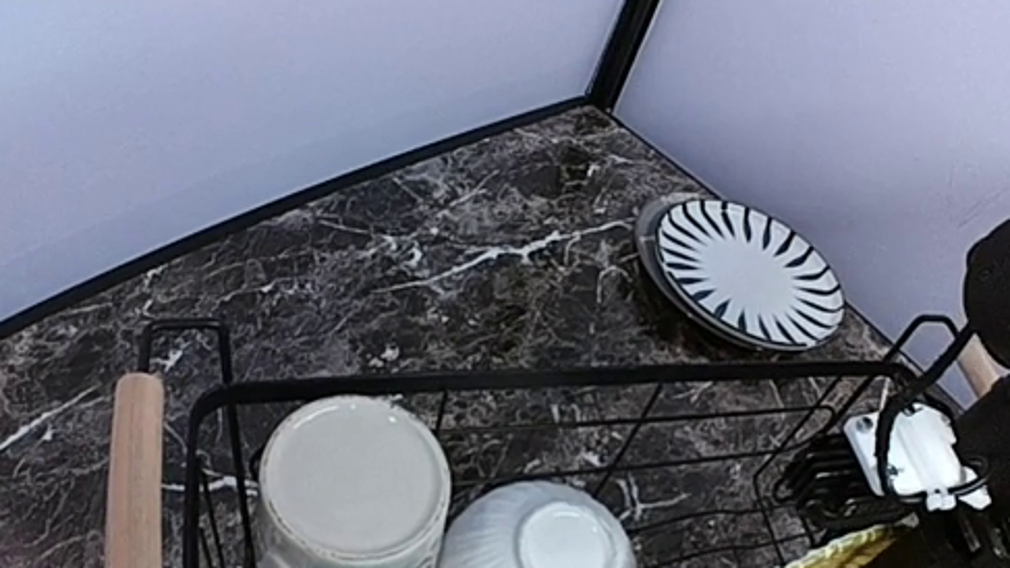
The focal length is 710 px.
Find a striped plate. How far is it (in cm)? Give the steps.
Pixel: (743, 270)
Edge pixels: (664, 213), (831, 334)
Span in the image = √((831 − 664)² + (334 − 213)²) = 206 px
Real span ≈ 19.8 cm
Depth = focal length × real span ÷ span in the image = 710 × 19.8 ÷ 206 = 68.2 cm
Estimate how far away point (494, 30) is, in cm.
66.8
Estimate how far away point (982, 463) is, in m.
0.269
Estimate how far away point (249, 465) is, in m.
0.426
